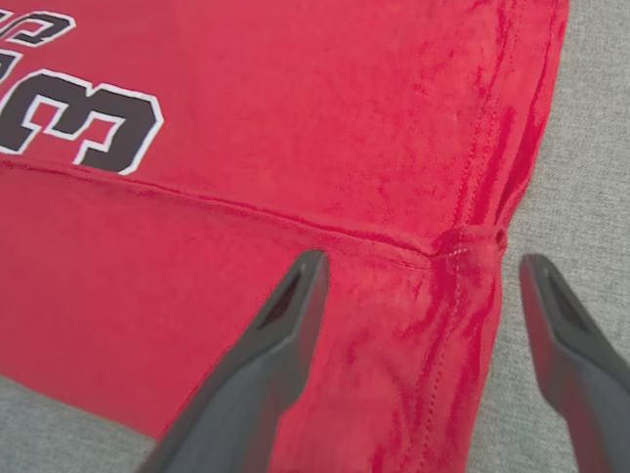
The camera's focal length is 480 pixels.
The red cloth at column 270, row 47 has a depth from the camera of 8.1 in.
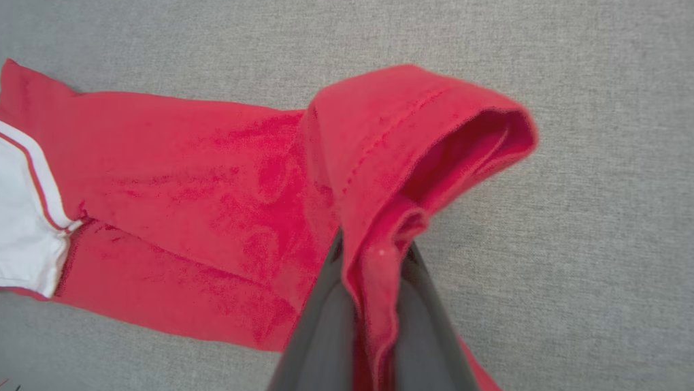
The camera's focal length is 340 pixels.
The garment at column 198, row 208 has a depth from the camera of 8.0 in.
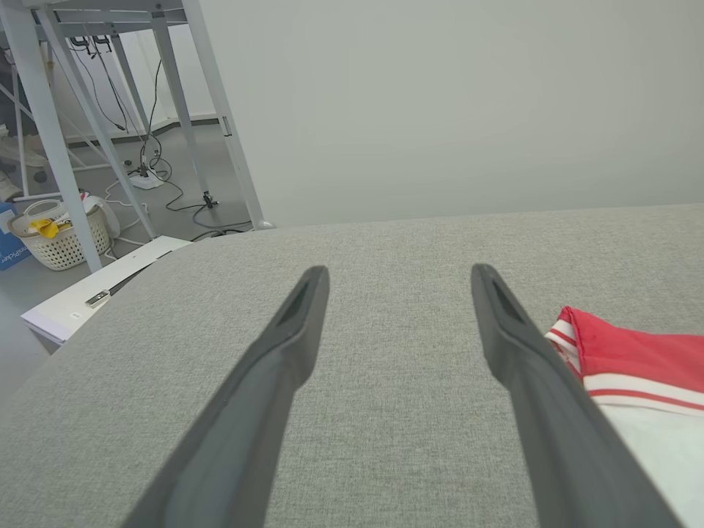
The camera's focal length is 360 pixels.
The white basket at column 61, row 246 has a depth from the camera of 46.0 in.
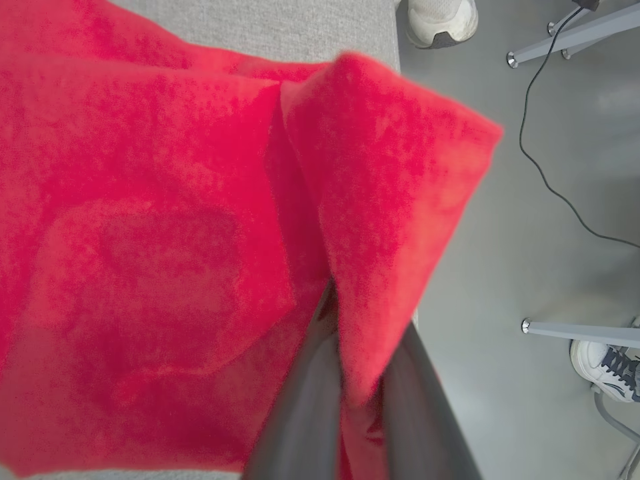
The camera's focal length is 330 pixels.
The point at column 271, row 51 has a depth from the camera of 7.5 in.
